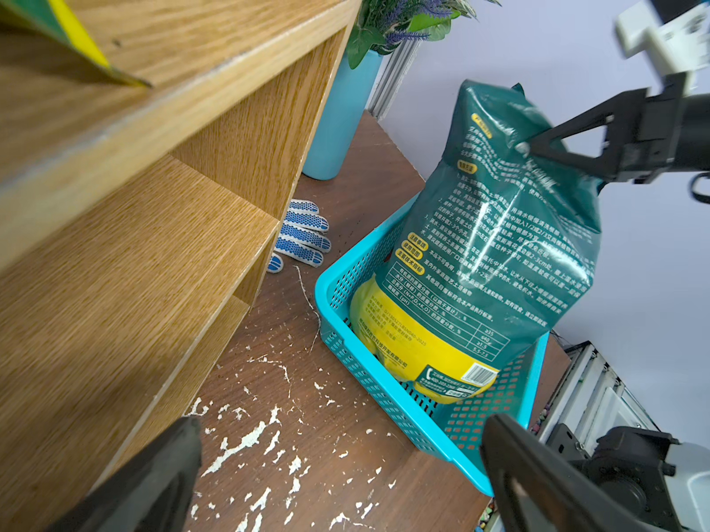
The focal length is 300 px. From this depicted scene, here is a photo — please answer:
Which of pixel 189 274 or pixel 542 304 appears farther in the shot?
pixel 542 304

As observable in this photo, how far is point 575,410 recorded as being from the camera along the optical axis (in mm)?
540

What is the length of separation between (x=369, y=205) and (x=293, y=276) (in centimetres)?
22.9

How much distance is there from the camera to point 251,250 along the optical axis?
0.717 feet

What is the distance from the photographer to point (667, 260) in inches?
21.26

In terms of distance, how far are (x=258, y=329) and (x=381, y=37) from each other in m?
0.37

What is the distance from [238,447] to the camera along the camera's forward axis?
0.975 ft

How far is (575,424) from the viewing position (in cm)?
52.3

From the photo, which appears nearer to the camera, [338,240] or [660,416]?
[338,240]

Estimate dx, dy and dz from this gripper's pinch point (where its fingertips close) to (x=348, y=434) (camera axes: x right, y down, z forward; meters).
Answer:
(-0.002, 0.135, 0.256)

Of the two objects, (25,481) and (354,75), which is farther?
(354,75)

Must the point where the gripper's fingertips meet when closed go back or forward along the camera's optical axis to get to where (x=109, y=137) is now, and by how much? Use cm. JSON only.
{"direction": "back", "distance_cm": 5.1}

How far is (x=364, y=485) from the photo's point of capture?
0.33 metres

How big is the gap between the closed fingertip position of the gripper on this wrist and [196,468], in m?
0.05

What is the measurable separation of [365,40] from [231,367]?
0.40 meters

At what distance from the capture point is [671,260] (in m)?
0.54

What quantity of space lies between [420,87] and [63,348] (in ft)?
2.57

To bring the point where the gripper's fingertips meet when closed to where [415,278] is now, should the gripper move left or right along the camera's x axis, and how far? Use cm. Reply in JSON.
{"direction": "right", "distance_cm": 7.2}

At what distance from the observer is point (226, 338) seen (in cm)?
32.6

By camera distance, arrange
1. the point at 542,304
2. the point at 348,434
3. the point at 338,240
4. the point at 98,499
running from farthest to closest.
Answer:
the point at 338,240 → the point at 348,434 → the point at 542,304 → the point at 98,499

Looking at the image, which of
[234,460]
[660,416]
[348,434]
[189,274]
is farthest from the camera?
[660,416]

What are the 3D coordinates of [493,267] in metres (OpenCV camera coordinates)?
(0.137, 0.002, 0.308)

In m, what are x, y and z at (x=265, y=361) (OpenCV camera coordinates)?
(-0.107, 0.106, 0.351)

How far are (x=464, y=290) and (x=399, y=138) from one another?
1.902 feet

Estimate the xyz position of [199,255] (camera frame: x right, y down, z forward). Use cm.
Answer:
(-10.7, -0.7, 19.8)

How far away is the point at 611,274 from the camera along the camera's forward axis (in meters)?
0.60

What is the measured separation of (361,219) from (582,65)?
1.466 ft
